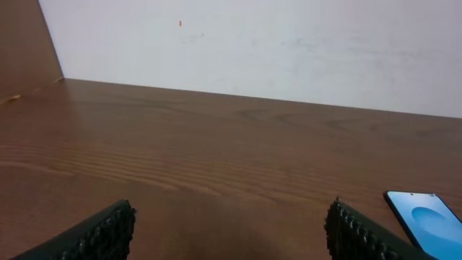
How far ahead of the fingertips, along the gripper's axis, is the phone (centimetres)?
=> ~14.1 centimeters
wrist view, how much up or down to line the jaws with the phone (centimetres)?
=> Down by 16.2 centimeters
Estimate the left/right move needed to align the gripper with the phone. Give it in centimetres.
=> Right by 25.0 centimeters
